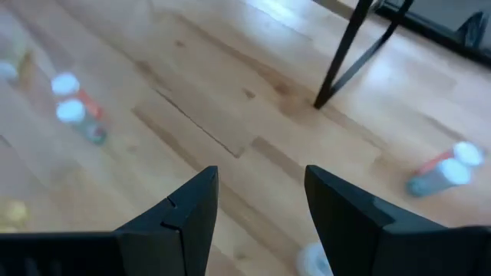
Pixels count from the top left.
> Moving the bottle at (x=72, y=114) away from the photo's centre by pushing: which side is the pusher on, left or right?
right
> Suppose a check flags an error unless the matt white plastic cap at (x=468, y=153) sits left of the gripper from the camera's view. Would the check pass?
no
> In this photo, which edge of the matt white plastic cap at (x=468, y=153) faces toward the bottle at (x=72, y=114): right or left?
left
